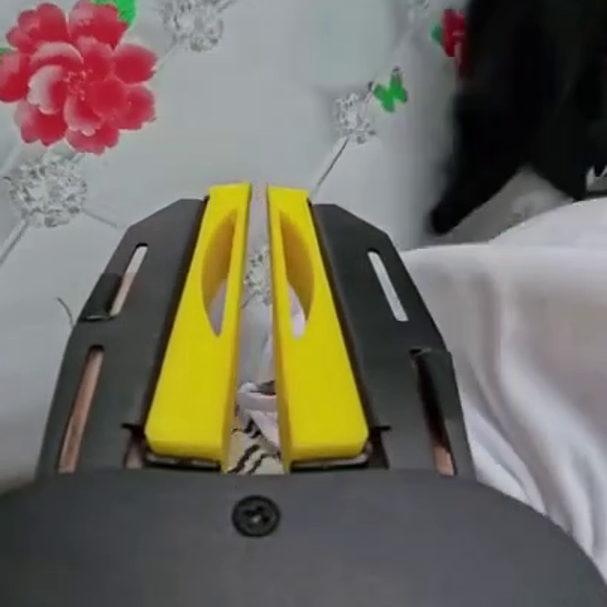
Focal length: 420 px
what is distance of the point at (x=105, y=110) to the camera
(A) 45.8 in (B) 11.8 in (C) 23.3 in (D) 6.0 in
(D) 6.0 in
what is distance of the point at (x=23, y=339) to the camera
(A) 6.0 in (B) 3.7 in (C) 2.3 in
(A) 6.0 in
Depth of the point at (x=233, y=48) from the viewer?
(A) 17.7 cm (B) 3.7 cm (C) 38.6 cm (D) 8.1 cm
(A) 17.7 cm
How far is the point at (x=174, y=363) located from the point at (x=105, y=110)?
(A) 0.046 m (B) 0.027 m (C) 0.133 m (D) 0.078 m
(C) 0.133 m
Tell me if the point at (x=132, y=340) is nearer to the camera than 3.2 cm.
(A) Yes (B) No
(B) No
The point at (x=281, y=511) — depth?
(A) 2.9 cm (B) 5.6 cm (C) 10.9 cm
(B) 5.6 cm
